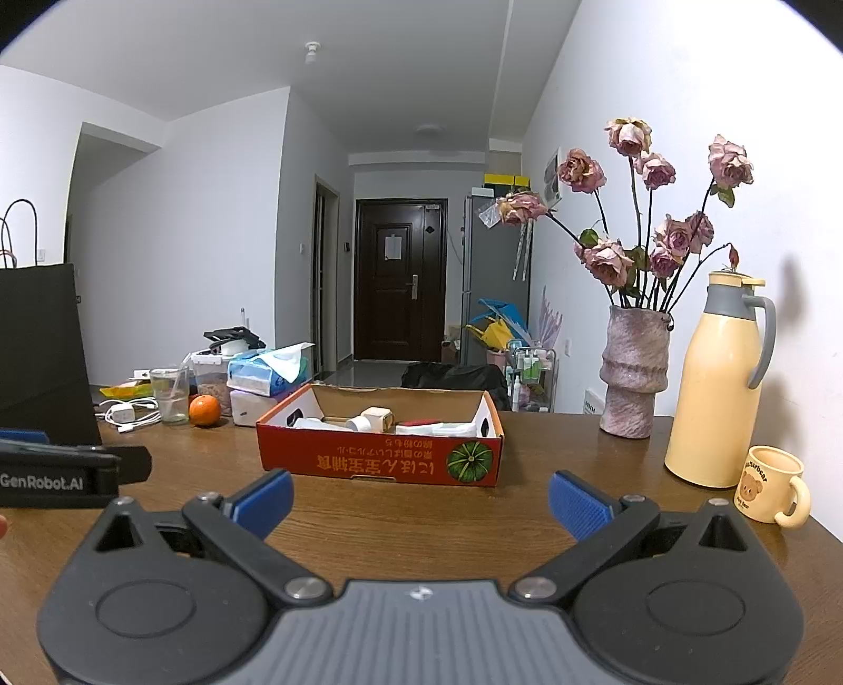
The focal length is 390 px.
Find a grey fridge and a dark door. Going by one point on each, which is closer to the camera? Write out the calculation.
Grey fridge: pixel (494, 284), depth ≈ 313.7 cm
Dark door: pixel (400, 279), depth ≈ 486.0 cm
Depths: 313.7 < 486.0
Closer to the camera: grey fridge
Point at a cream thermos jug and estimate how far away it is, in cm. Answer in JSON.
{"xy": [719, 379], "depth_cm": 43.3}
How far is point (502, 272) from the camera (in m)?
3.109
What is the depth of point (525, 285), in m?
3.117
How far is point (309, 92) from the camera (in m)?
2.576
